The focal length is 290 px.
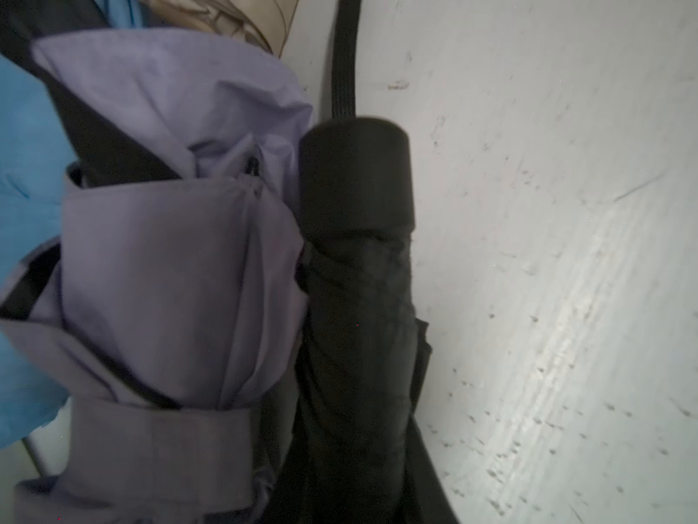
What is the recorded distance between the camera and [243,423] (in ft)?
0.29

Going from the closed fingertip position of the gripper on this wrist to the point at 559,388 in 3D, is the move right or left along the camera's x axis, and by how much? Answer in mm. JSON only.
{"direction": "right", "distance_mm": 72}

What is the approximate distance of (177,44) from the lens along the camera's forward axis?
7.1cm

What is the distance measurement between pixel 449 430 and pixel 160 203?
121mm

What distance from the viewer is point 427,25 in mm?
110

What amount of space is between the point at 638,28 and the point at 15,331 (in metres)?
0.21

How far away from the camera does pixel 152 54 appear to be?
0.229ft

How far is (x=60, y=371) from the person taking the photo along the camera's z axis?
0.09 meters

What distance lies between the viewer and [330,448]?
0.06 meters

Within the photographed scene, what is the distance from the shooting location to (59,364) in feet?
0.28

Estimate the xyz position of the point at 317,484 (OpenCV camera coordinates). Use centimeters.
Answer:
(-0.7, 4.6, 6.7)

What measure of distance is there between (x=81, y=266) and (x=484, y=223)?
126 mm

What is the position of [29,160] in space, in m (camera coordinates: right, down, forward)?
(-0.104, -0.031, 0.097)

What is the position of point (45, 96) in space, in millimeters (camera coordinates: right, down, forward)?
(-96, -49, 94)

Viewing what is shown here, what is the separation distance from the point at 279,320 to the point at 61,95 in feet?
0.22

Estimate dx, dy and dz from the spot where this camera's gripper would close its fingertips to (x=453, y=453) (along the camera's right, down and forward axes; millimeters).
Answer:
(38, 21, 18)

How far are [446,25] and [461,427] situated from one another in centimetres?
14.4

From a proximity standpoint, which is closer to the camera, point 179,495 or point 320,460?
point 320,460

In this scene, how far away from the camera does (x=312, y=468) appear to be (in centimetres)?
7.0

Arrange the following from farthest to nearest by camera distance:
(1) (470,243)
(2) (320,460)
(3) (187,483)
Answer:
(1) (470,243), (3) (187,483), (2) (320,460)

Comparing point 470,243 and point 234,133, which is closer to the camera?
point 234,133

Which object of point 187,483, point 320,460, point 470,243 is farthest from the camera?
point 470,243

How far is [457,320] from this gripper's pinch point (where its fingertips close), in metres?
0.05

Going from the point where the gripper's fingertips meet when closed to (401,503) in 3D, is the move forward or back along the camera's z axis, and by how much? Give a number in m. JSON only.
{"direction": "back", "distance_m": 0.028}

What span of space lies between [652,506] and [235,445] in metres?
0.14

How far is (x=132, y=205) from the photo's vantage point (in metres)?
0.07

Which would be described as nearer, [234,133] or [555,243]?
[234,133]
